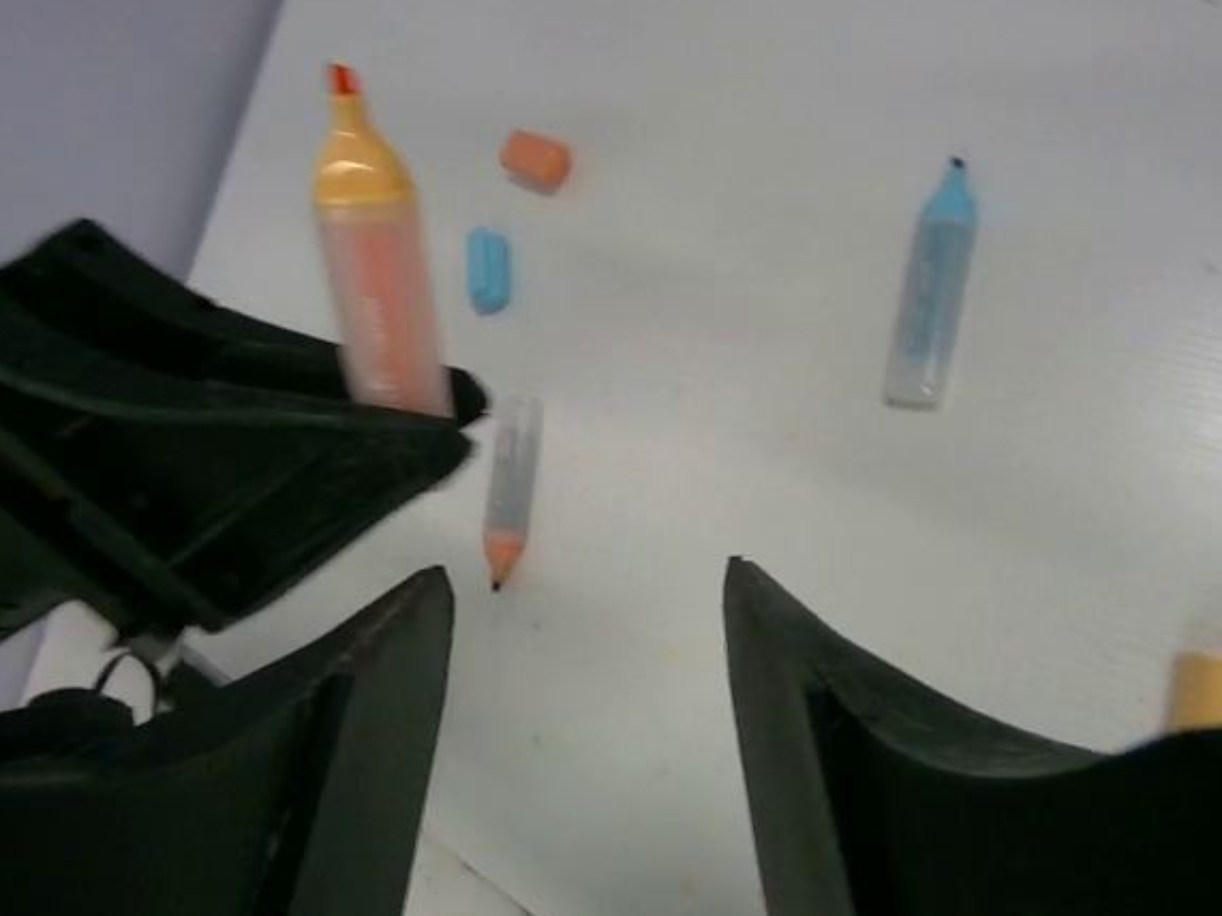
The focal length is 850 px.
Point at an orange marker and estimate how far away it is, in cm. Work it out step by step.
Location: (518, 414)
Edge pixels: (500, 588), (522, 396)
Size in pixels = √((522 − 500)² + (588 − 396)²) = 193 px
Physical size ≈ 10.2 cm
Depth = focal length × physical size ÷ size in pixels = 850 × 10.2 ÷ 193 = 44.9 cm
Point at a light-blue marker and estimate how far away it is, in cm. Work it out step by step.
Location: (942, 247)
Edge pixels: (910, 408), (960, 158)
Size in pixels = √((960 − 910)² + (408 − 158)²) = 255 px
Physical size ≈ 10.5 cm
Depth = focal length × physical size ÷ size in pixels = 850 × 10.5 ÷ 255 = 35.0 cm
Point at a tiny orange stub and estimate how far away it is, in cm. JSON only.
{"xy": [542, 161], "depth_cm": 45.9}
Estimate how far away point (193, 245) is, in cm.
68.3
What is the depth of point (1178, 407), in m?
0.294
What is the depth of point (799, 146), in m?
0.394
